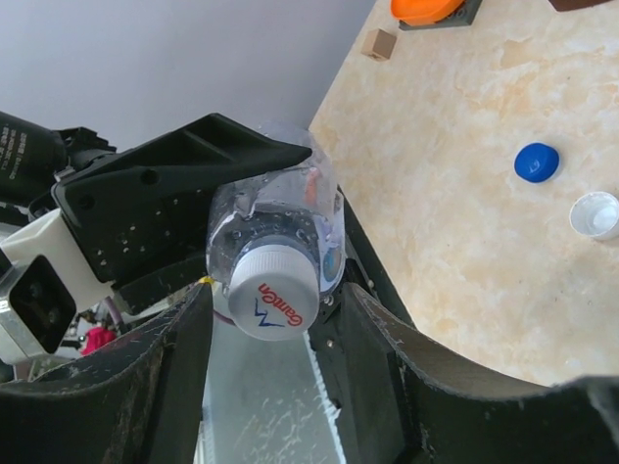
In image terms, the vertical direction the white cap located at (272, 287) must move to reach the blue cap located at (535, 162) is up.
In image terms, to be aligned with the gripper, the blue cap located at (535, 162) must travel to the left.
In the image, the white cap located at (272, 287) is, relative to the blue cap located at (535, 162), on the left.
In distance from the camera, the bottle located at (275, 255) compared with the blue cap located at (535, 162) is closer.
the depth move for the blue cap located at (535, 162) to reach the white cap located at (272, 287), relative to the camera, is closer
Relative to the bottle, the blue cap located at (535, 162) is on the right in the image.
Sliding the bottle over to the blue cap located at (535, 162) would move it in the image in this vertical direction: up.
